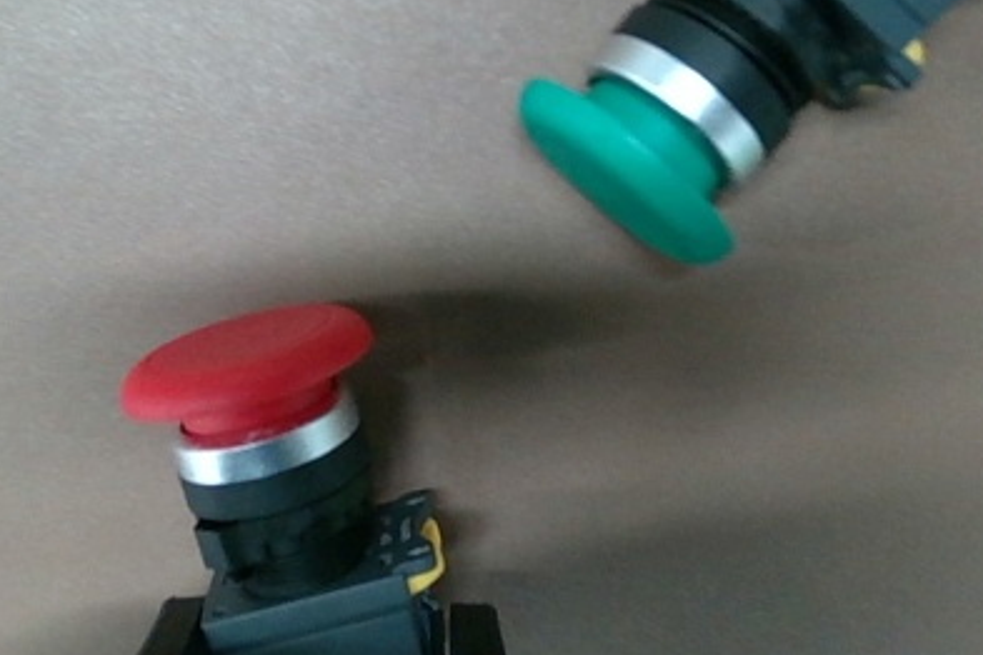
Give me a length estimate for the red button located at 248,378. [cm] Use a full sentence.
Answer: The maximum extent of the red button located at 248,378 is roughly 3.5 centimeters.
Estimate the distance from the camera to the red button located at 248,378. [cm] Use a full sentence.
Answer: The range from the camera to the red button located at 248,378 is 13.1 centimeters.
